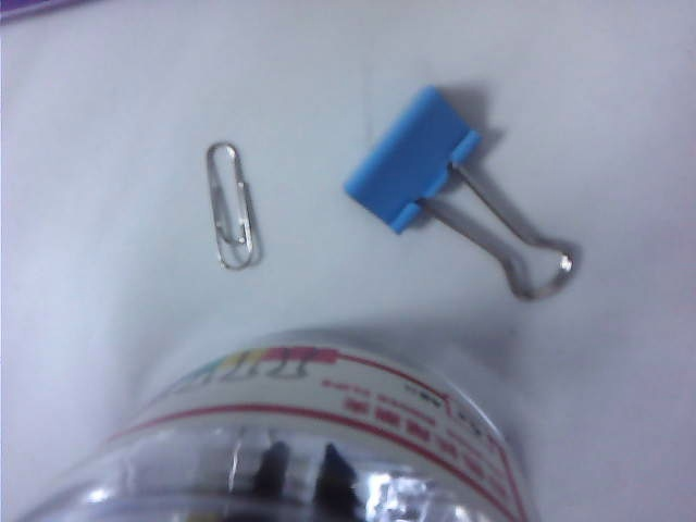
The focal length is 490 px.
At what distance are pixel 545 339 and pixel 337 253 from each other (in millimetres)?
49

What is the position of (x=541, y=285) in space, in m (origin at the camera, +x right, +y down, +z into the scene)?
(0.040, 0.006, 0.105)

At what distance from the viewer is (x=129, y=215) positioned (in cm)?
11.3

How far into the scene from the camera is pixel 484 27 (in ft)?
0.322

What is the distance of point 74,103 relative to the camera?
11.0cm

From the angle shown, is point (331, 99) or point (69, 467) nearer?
point (331, 99)

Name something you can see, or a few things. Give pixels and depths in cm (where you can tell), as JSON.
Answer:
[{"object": "box wall", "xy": [435, 436]}, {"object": "blue binder clip", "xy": [419, 158], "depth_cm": 9.7}, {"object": "paper clip", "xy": [231, 206], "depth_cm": 11.0}]

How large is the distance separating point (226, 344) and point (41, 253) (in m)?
0.049

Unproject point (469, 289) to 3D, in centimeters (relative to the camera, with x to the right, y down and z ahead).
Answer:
(2.5, 0.7, 10.7)

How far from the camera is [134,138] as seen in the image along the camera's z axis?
11.0 cm

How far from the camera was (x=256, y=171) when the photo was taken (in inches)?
4.26

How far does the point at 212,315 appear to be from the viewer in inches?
4.52

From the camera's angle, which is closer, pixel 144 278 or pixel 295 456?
pixel 295 456

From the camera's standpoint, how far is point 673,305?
0.103 metres

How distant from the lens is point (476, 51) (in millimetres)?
99

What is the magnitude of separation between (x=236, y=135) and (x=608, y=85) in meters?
0.076

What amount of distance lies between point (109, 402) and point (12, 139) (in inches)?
2.58

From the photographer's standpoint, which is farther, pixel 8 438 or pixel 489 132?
pixel 8 438
